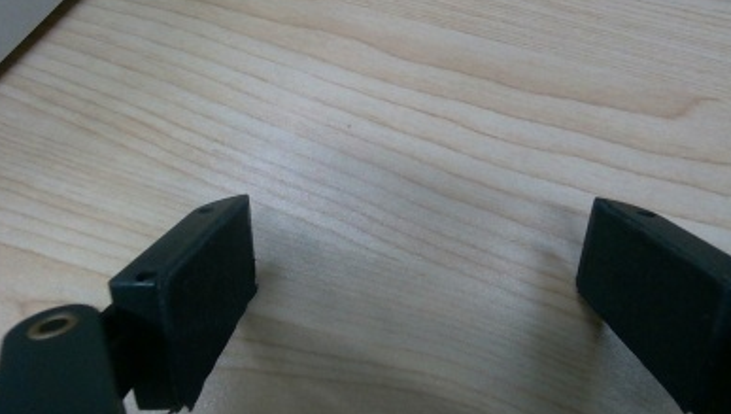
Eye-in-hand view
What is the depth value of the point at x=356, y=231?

10.8cm.

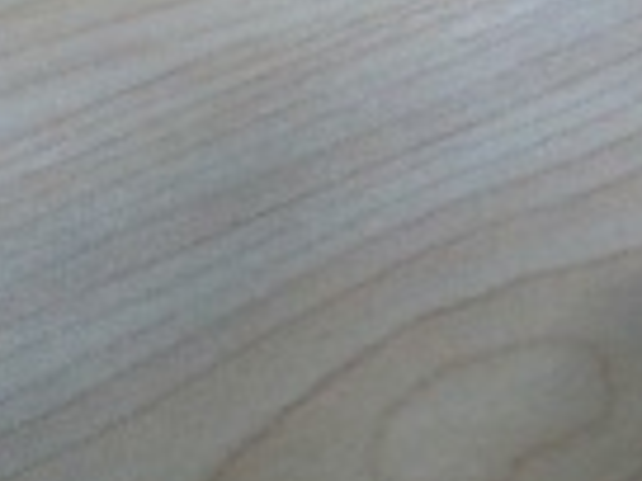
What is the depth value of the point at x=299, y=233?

10.6cm.

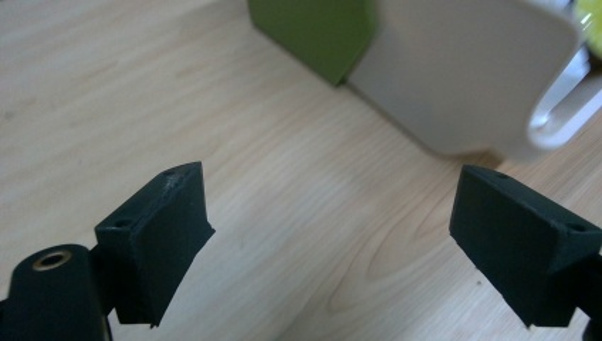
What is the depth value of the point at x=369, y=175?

20.8cm.

